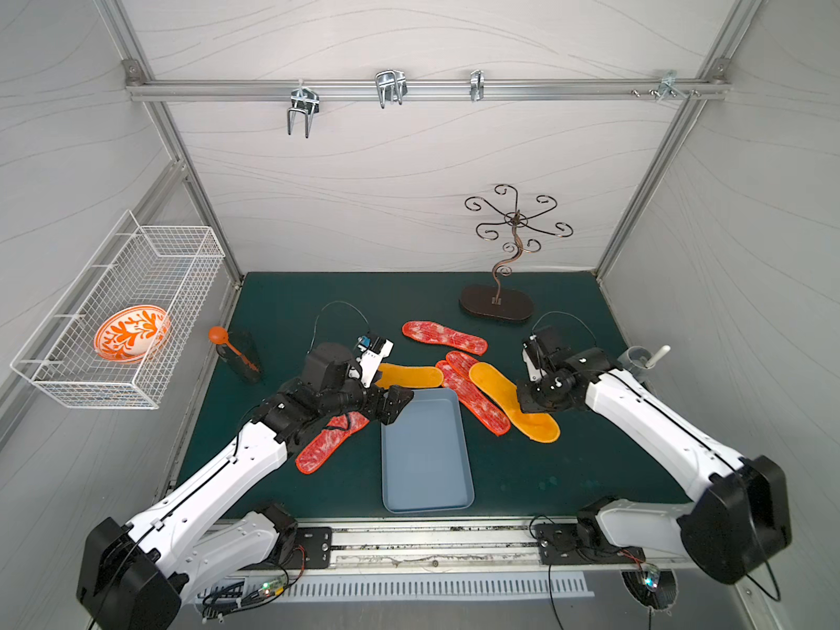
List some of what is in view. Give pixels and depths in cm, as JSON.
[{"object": "orange patterned bowl", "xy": [130, 334], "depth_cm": 67.5}, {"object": "bronze scroll jewelry stand", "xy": [487, 300], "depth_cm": 115.4}, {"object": "white wire basket", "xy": [117, 340], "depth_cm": 65.8}, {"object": "aluminium top rail", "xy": [137, 91], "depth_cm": 79.0}]
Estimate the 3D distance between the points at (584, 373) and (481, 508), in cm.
41.1
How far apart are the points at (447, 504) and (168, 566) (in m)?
0.527
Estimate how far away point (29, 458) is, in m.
0.576
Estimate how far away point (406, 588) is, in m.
0.715
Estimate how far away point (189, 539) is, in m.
0.426
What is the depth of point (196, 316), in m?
0.721
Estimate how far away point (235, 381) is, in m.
0.973
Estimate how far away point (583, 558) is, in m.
0.734
